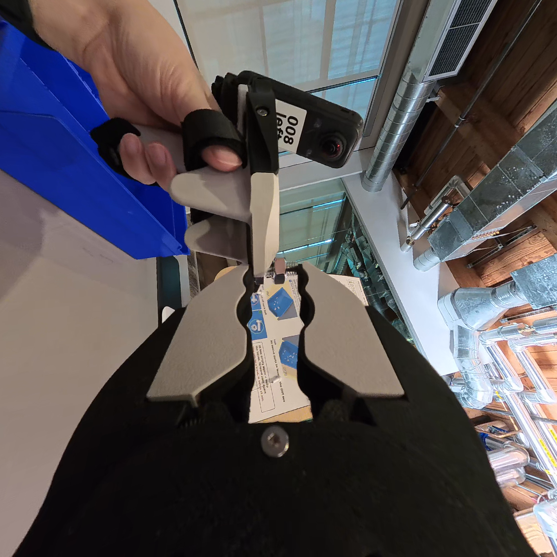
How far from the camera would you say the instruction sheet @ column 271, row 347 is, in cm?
Looks like 49.1 cm.
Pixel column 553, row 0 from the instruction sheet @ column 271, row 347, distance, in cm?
Just about 321.4 cm.
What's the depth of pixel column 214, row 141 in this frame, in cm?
Somewhere near 12.4 cm.
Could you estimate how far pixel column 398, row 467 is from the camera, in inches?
It's 1.8 in away.
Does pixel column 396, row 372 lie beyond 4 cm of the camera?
Yep.
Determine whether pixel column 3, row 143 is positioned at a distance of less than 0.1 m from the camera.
Nope.
